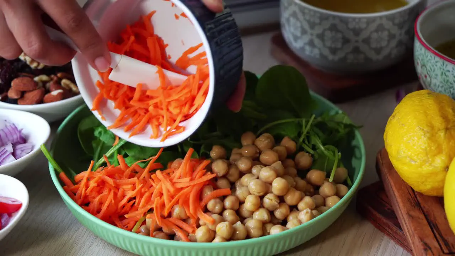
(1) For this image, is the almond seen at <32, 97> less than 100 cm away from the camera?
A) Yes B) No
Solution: A) Yes
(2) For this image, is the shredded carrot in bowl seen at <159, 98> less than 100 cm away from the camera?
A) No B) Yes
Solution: B) Yes
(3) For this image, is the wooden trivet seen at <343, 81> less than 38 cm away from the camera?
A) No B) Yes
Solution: A) No
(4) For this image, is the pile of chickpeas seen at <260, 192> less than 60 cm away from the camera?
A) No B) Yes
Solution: B) Yes
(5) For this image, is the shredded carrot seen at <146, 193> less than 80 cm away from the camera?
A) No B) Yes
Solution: B) Yes
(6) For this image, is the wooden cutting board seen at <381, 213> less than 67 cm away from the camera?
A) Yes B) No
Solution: A) Yes
